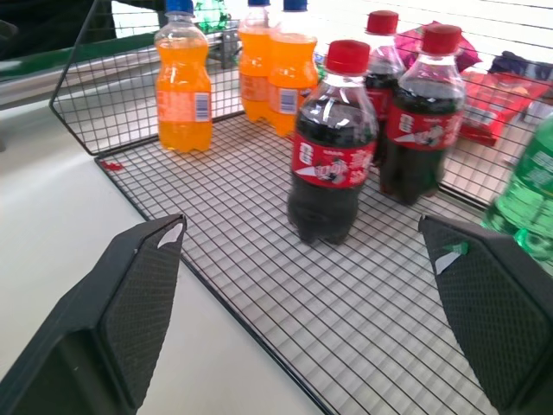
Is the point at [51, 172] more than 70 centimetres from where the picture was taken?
nope
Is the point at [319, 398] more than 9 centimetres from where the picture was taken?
yep
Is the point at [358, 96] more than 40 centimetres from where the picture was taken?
nope
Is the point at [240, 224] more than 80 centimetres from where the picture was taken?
nope
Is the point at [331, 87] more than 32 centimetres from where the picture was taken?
nope
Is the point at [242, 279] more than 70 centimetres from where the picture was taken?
nope
